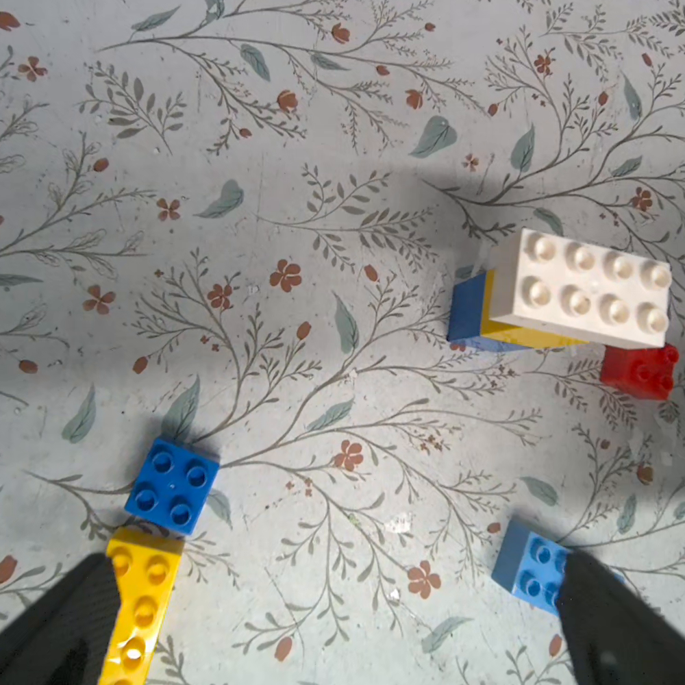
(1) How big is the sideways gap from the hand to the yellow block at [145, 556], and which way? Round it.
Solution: 8 centimetres left
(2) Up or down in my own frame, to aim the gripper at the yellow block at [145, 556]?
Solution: down
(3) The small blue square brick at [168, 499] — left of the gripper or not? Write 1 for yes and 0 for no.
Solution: 1
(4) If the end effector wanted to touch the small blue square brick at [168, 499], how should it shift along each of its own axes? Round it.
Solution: 7 centimetres left, then 7 centimetres down, then 9 centimetres forward
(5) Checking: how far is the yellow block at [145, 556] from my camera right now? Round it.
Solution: 20 centimetres
